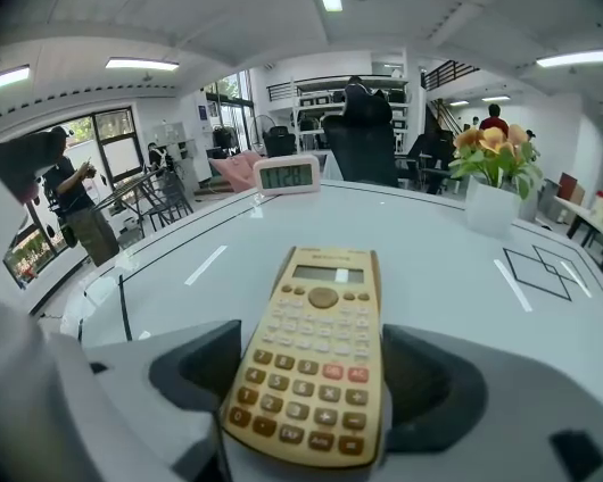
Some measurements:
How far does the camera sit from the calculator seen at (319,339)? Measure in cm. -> 8.2 cm
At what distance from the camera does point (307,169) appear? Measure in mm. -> 338 mm
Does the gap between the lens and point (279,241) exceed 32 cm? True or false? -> false
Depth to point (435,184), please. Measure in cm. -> 79.9 cm
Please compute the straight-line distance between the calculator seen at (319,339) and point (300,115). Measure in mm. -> 3489 mm
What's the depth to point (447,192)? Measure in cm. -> 247.6 cm
